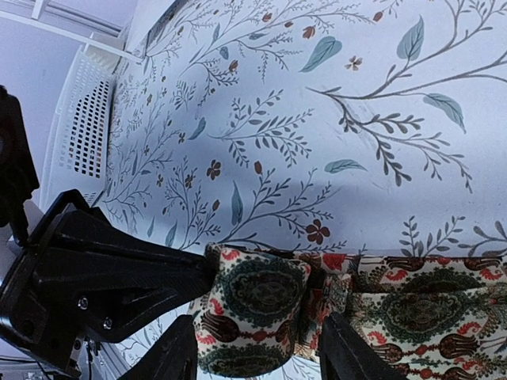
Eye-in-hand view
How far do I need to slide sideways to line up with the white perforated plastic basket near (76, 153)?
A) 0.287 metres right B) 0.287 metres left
B
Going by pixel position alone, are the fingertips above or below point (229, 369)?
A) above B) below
A
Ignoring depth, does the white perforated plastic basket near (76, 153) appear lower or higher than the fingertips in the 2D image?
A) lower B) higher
B
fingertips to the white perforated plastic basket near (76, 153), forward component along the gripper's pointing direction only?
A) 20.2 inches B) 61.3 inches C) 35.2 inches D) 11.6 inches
D
